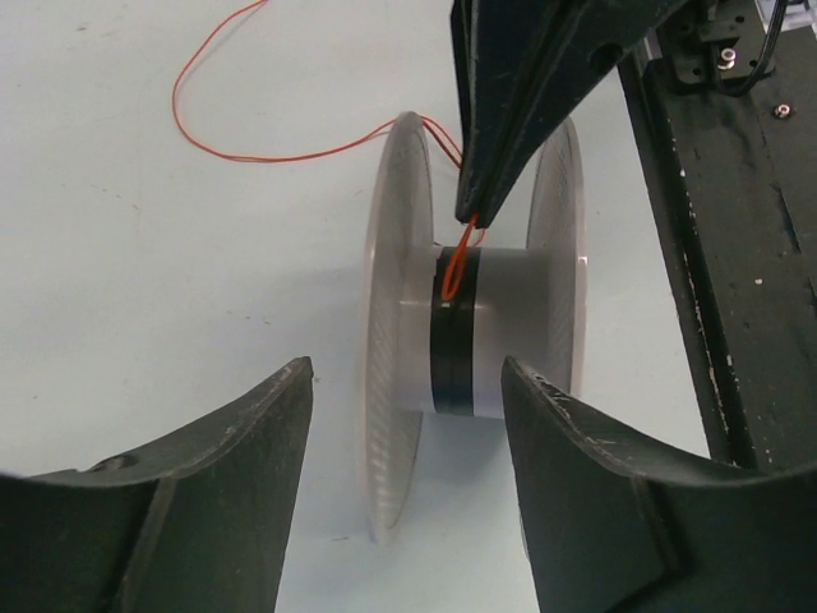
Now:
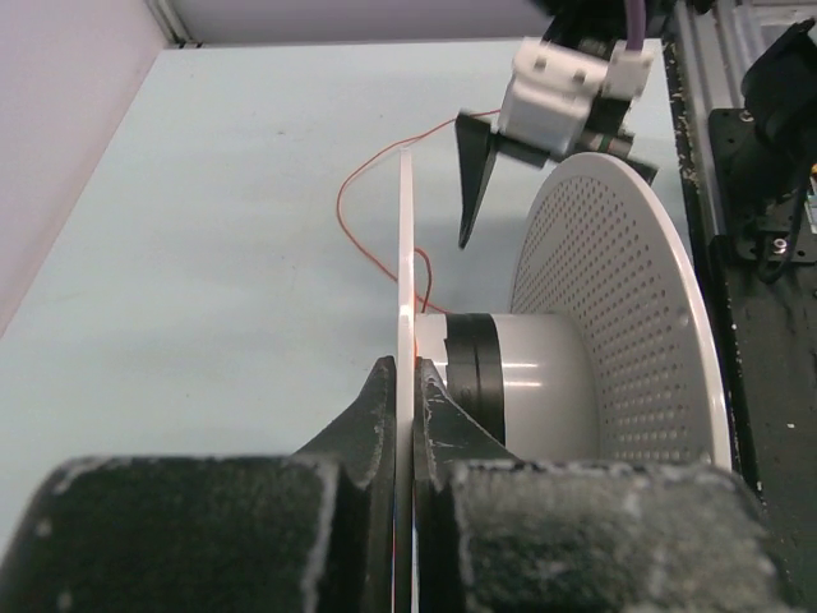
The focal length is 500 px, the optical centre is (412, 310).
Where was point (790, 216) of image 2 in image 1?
[739, 16]
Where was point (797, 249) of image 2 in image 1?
[749, 58]
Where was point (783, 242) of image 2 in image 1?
[731, 52]
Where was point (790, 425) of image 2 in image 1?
[758, 281]
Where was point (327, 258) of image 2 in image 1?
[175, 186]
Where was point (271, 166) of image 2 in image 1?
[79, 76]
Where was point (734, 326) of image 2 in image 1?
[683, 172]
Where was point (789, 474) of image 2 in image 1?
[761, 339]
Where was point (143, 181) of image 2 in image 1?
out of view
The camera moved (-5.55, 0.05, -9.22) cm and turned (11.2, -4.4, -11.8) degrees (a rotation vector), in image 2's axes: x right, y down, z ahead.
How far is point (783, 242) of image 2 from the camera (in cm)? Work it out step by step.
Same point in image 1: (731, 52)
Lens distortion: small
Corrected for the turn = (731, 52) rotated by (-11.2, 4.4, 11.8) degrees = (801, 226)
Shift in x = 801 - 783 = 18 px
Pixels from centre = 801 - 412 = 389 px
Depth = (focal length * move right - pixels from centre * move ahead) / shift = (500 * (-5.55) - 389 * (-9.22)) / 18 = (-2775 - (-3586.58)) / 18 = 811.58 / 18 = 45.1 cm
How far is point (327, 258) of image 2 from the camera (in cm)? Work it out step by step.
Same point in image 1: (175, 186)
Lens distortion: small
Corrected for the turn = (175, 186) rotated by (-11.2, 4.4, 11.8) degrees = (246, 249)
Shift in x = 246 - 327 = -81 px
Pixels from centre = 246 - 412 = -166 px
Depth = (focal length * move right - pixels from centre * move ahead) / shift = (500 * (-5.55) - (-166) * (-9.22)) / (-81) = (-2775 - 1530.52) / (-81) = -4305.52 / (-81) = 53.2 cm
